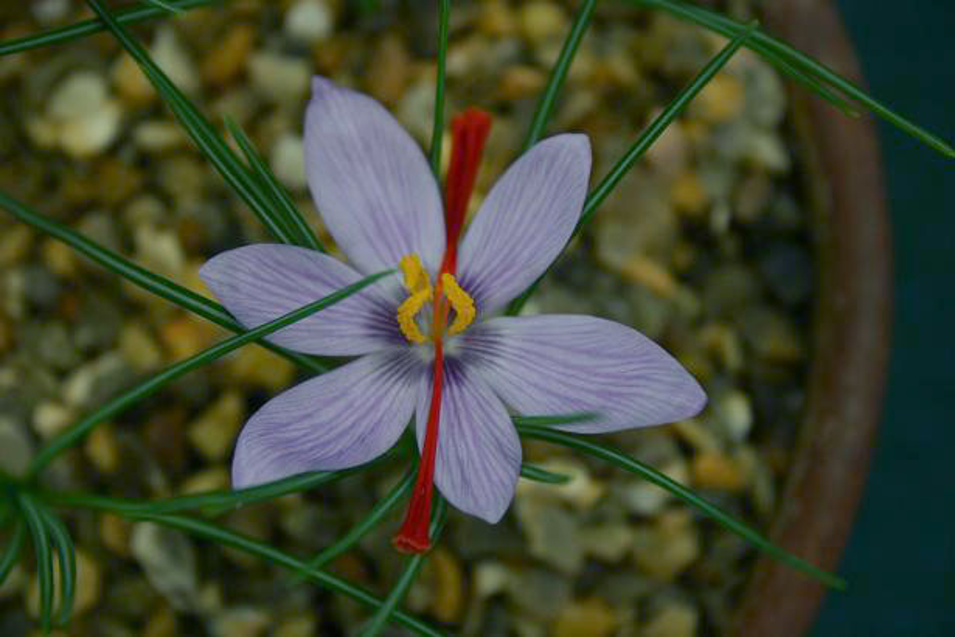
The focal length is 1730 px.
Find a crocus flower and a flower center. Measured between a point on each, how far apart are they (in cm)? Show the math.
Crocus flower: pixel (434, 316), depth ≈ 23.8 cm
Flower center: pixel (441, 308), depth ≈ 23.8 cm
Gap in the image plane ≈ 0.2 cm
Depth gap = 23.8 - 23.8 = 0.0 cm
Total distance = √(gap in the image plane² + depth gap²) = √(0.2² + 0.0²) = 0.2 cm
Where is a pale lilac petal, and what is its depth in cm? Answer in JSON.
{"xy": [581, 372], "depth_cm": 23.3}
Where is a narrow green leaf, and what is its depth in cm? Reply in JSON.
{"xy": [187, 367], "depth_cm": 22.1}
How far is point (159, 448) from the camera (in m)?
0.339
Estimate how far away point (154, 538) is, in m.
0.326
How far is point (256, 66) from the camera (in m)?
0.356
